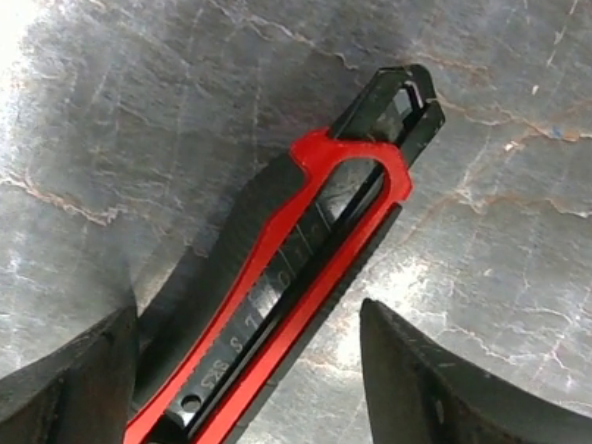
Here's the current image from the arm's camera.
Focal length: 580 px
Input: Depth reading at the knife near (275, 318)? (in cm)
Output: 13.6
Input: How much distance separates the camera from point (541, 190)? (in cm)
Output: 15.7
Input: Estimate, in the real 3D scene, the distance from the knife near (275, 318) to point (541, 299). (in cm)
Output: 8.7
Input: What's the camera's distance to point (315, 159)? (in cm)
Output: 12.6
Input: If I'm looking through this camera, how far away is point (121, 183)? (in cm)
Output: 13.1
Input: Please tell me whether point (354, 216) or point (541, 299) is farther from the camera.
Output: point (541, 299)
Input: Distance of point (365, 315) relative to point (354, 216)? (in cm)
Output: 2.8
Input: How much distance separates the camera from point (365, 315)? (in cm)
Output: 14.6
